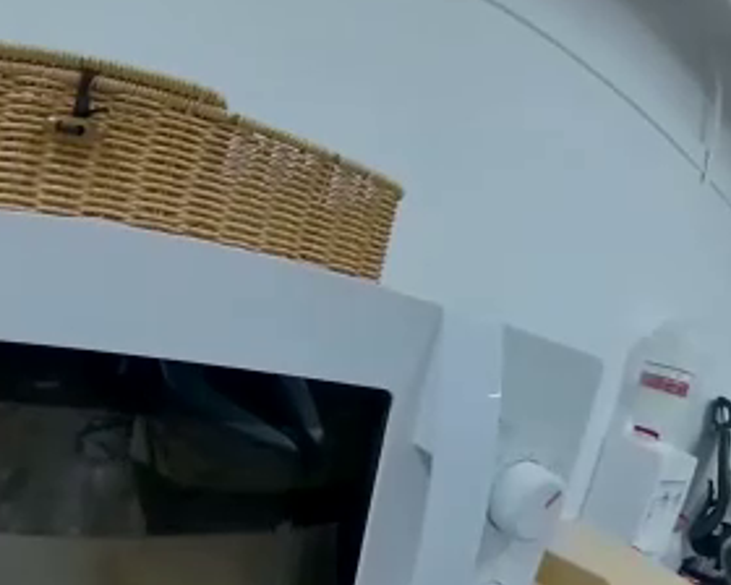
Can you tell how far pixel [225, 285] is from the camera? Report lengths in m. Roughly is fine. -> The camera is 0.12m from pixel [225, 285].
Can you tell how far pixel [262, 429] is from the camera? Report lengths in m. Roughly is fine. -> The camera is 0.13m from pixel [262, 429].
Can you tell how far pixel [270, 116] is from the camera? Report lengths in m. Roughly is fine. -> The camera is 1.04m from pixel [270, 116].
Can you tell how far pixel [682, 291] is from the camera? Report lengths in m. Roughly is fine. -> The camera is 1.54m from pixel [682, 291].
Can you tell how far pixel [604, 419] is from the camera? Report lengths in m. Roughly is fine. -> The camera is 1.38m from pixel [604, 419].
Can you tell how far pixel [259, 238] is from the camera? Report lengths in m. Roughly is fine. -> The camera is 0.25m from pixel [259, 238].
